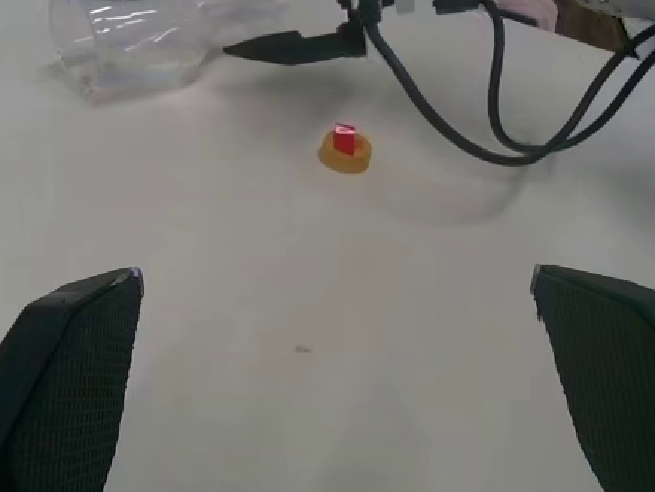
The point at 599,331 sits 8.5 centimeters from the camera.
The point at 212,46 has a depth from the camera of 43.4 centimeters.
The depth of the point at 98,257 is 25.4 centimeters.
